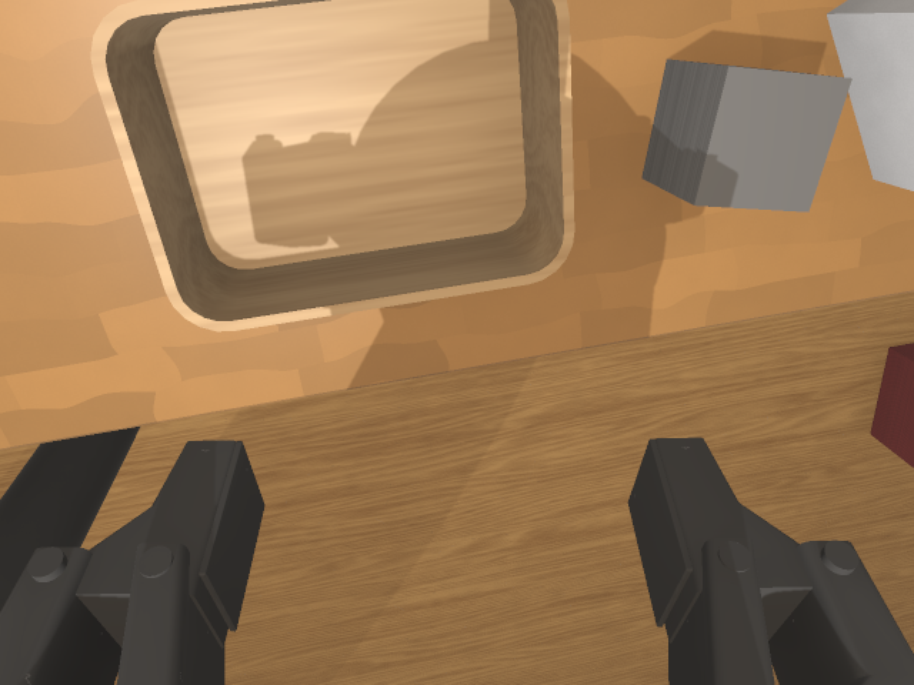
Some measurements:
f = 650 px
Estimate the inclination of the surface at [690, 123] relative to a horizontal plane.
90°.

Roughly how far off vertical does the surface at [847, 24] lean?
0°.

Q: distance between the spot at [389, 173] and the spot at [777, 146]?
14 centimeters.

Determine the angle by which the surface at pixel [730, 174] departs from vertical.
90°.

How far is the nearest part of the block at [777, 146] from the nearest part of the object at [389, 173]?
5 centimeters.

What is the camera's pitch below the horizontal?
63°.

